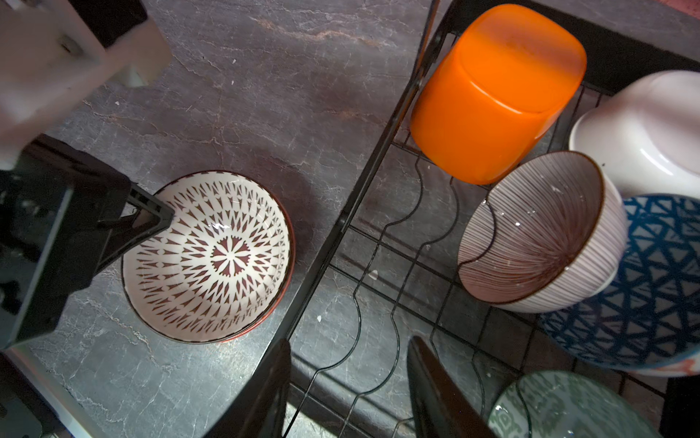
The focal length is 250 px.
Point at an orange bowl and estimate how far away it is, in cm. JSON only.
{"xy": [496, 90], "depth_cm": 16.4}
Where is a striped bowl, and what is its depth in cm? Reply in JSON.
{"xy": [538, 231], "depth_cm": 20.3}
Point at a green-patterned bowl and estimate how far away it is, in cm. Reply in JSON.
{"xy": [560, 410], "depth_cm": 18.2}
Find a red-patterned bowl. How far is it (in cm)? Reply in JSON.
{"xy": [212, 257], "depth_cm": 21.2}
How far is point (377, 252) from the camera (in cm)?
24.0
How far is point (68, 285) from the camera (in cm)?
10.0
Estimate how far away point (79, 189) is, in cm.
9.0
